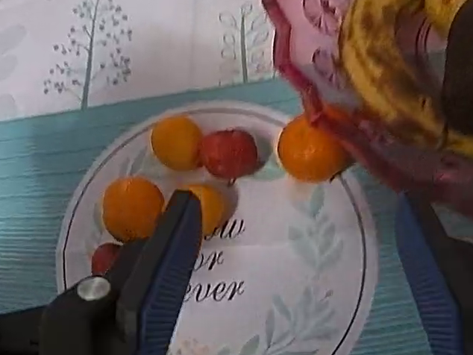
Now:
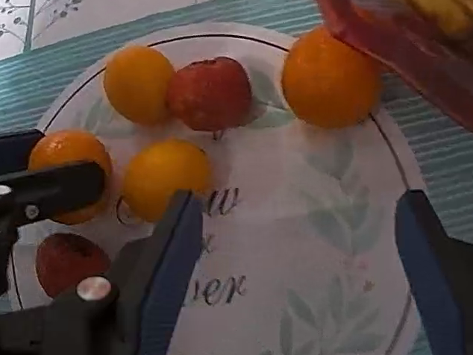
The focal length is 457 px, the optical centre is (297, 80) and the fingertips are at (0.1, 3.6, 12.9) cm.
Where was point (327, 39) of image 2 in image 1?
[308, 122]
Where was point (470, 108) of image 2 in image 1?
[394, 176]
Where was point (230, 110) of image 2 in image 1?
[241, 165]
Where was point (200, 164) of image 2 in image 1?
[216, 200]
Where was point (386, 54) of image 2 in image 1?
[344, 136]
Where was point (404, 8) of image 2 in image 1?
[360, 105]
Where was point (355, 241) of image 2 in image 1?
[322, 262]
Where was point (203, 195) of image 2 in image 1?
[217, 222]
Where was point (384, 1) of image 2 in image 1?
[348, 99]
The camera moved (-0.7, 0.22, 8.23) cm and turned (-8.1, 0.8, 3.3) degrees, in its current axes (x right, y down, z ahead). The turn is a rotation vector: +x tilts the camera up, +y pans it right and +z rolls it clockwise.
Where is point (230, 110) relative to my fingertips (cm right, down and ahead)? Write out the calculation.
In image 1: (241, 165)
Lens distortion: too large to triangulate
Estimated depth: about 17.7 cm
Right of the camera = (x - centre x) * depth / focal length = (230 - 297) * 17.7 / 457 = -2.6 cm
Down from the camera = (y - centre y) * depth / focal length = (110 - 80) * 17.7 / 457 = 1.2 cm
From the fingertips = (right, down, depth) - fingertips = (-2.6, 1.2, 17.7) - (0.1, 3.6, 12.9) = (-2.7, -2.4, 4.8) cm
Is that point where the fingertips would close? no
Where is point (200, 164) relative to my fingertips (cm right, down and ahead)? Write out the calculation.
In image 1: (216, 200)
Lens distortion: too large to triangulate
Estimated depth: about 17.2 cm
Right of the camera: about -3.8 cm
Down from the camera: about 3.3 cm
From the fingertips = (right, down, depth) - fingertips = (-3.8, 3.3, 17.2) - (0.1, 3.6, 12.9) = (-3.9, -0.3, 4.3) cm
Is that point where the fingertips would close? no
